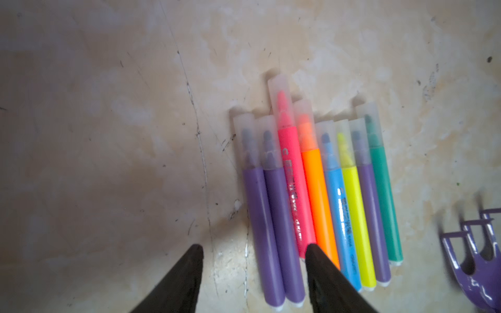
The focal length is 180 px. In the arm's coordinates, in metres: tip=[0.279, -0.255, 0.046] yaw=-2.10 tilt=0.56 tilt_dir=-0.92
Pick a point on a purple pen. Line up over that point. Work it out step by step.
Purple pen: pixel (258, 204)
Spot straight below the gripper: (241, 229)
Offset right in the image ≈ 0.011 m
Offset up in the image ≈ 0.019 m
Image right, in the arm's axes = (cos(yaw), sin(yaw)) = (cos(-2.10), sin(-2.10)) = (-0.505, -0.863)
Image up, in the arm's axes = (-sin(yaw), cos(yaw)) = (0.863, -0.505)
Move = offset right × image right + offset up × image up = 0.011 × (-0.505, -0.863) + 0.019 × (0.863, -0.505) = (0.011, -0.019) m
Target = tip + move = (0.279, -0.255) + (0.011, -0.019) = (0.290, -0.274) m
Distance to move = √(0.011² + (-0.019)²) = 0.022 m
Lined up already (within 0.02 m)? 0.022 ≥ 0.02, so no
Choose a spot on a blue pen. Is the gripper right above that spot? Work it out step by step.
Blue pen: pixel (326, 133)
Spot straight below the gripper: (241, 229)
Offset right in the image ≈ 0.065 m
Offset up in the image ≈ 0.068 m
Image right, in the arm's axes = (cos(yaw), sin(yaw)) = (cos(-2.10), sin(-2.10)) = (-0.505, -0.863)
Image up, in the arm's axes = (-sin(yaw), cos(yaw)) = (0.863, -0.505)
Move = offset right × image right + offset up × image up = 0.065 × (-0.505, -0.863) + 0.068 × (0.863, -0.505) = (0.026, -0.090) m
Target = tip + move = (0.279, -0.255) + (0.026, -0.090) = (0.305, -0.345) m
Distance to move = √(0.026² + (-0.090)²) = 0.094 m
Lined up (within 0.02 m)? 0.094 ≥ 0.02, so no
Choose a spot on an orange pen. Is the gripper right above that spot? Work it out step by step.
Orange pen: pixel (303, 112)
Spot straight below the gripper: (241, 229)
Offset right in the image ≈ 0.045 m
Offset up in the image ≈ 0.082 m
Image right, in the arm's axes = (cos(yaw), sin(yaw)) = (cos(-2.10), sin(-2.10)) = (-0.505, -0.863)
Image up, in the arm's axes = (-sin(yaw), cos(yaw)) = (0.863, -0.505)
Move = offset right × image right + offset up × image up = 0.045 × (-0.505, -0.863) + 0.082 × (0.863, -0.505) = (0.048, -0.080) m
Target = tip + move = (0.279, -0.255) + (0.048, -0.080) = (0.327, -0.335) m
Distance to move = √(0.048² + (-0.080)²) = 0.093 m
Lined up (within 0.02 m)? 0.093 ≥ 0.02, so no
